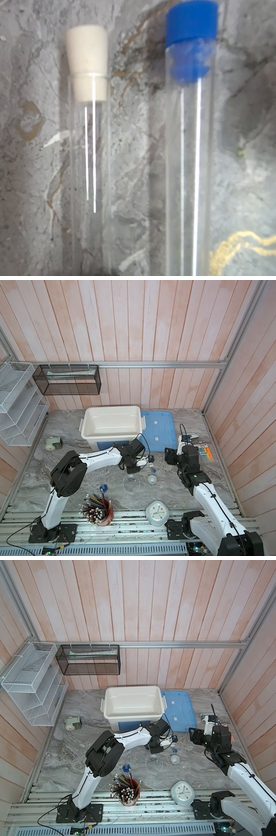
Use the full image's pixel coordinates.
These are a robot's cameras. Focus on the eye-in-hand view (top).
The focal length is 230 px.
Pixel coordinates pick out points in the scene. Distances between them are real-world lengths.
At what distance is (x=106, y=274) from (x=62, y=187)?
0.126 ft

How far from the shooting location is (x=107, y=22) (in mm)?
88

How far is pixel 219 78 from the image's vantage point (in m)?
0.092

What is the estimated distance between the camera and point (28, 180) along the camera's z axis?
0.089m

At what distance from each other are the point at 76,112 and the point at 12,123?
0.089 ft

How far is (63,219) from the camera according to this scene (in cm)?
9.0

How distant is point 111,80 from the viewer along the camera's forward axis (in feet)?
0.293

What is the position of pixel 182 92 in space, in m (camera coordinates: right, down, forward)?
(0.014, -0.015, 0.089)

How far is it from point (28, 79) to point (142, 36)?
0.150ft

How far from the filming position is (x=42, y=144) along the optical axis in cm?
8.9

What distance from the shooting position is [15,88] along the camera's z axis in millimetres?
87

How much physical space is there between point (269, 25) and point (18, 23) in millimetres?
89

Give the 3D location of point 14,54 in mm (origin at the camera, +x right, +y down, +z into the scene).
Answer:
(-49, -31, 86)

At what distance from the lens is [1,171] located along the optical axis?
0.288 ft
